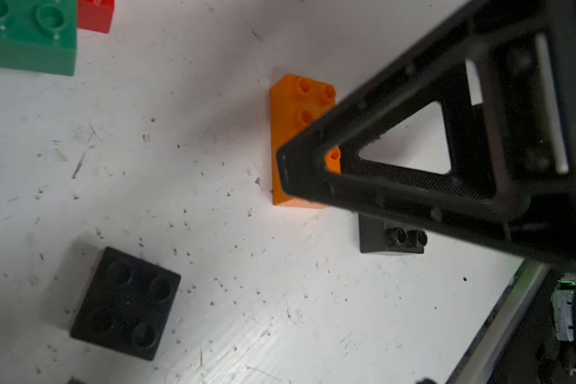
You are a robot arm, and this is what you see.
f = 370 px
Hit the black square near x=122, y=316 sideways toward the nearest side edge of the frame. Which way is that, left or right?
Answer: Left
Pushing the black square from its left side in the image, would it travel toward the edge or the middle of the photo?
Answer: The middle
